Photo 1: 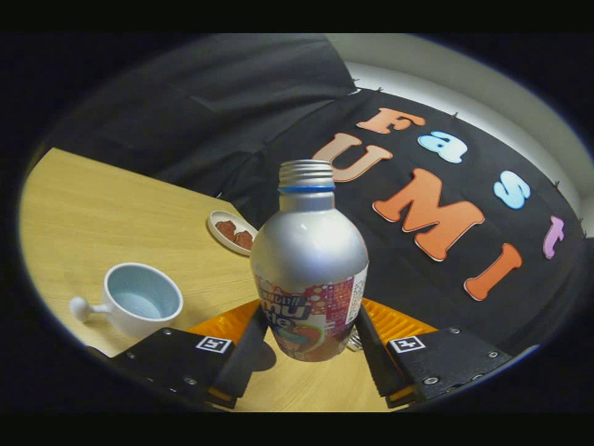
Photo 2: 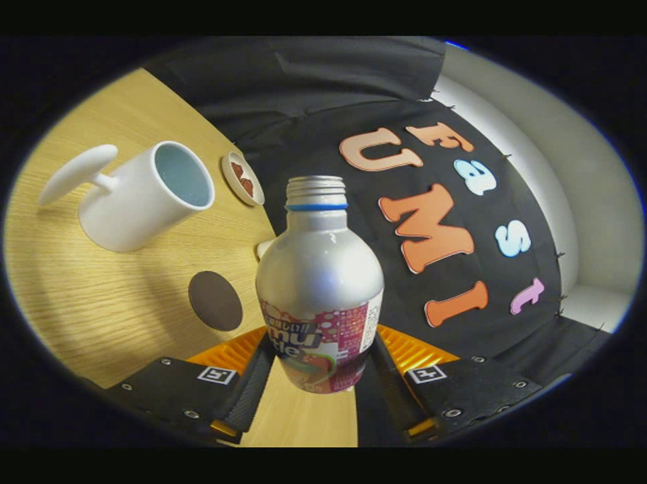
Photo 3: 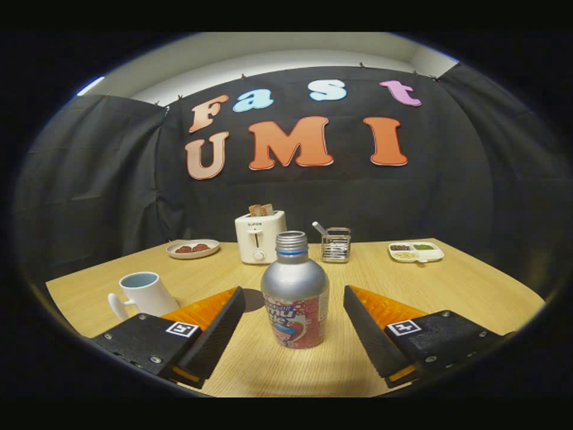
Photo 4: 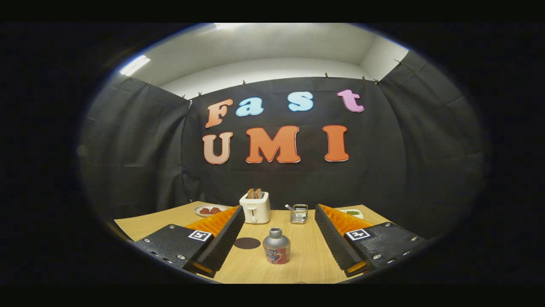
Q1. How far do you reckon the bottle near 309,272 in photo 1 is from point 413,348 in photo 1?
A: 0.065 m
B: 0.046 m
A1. A

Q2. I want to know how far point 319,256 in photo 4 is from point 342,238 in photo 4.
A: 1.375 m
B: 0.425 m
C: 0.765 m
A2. B

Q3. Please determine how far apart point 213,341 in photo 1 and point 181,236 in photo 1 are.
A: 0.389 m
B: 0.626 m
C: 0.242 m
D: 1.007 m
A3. A

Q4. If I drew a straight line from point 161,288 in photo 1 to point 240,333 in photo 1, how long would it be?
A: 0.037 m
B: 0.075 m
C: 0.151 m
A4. C

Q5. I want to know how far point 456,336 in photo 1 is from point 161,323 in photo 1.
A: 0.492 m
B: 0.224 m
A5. B

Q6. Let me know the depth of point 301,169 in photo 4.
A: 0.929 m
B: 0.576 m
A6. A

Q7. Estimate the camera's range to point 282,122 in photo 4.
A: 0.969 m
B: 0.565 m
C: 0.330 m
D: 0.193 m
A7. A

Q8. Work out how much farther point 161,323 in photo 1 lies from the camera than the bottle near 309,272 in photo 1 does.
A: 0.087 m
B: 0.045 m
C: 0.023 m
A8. B

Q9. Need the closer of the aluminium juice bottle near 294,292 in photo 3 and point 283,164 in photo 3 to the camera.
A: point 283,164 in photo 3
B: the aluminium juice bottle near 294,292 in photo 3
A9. B

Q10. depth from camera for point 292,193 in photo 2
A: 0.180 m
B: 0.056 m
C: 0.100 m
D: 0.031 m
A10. C

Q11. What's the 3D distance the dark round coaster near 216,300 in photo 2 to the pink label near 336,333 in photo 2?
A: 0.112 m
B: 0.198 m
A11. B

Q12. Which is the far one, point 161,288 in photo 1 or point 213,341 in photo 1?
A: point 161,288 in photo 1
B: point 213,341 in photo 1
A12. A

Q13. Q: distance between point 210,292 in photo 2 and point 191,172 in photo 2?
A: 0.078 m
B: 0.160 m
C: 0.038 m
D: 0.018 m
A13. B

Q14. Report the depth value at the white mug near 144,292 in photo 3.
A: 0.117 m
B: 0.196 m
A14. B

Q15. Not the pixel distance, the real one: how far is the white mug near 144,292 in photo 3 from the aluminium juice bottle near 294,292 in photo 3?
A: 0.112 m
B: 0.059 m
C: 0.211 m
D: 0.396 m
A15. C

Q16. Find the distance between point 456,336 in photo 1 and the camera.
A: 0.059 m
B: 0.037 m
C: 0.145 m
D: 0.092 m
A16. A

